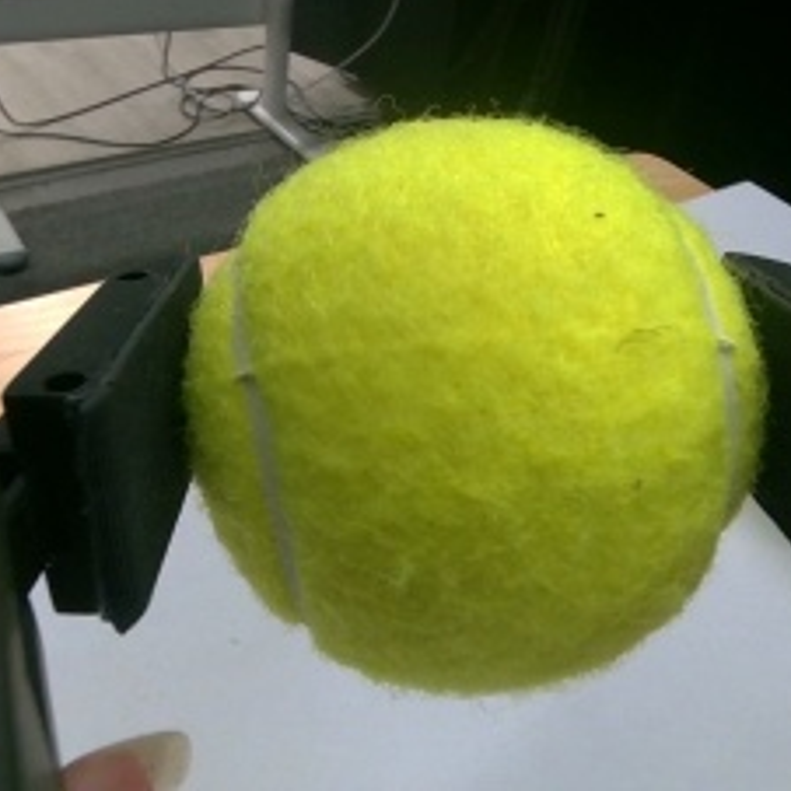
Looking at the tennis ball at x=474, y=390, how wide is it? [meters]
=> 0.067 metres.
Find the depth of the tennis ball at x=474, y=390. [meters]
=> 0.075 metres.
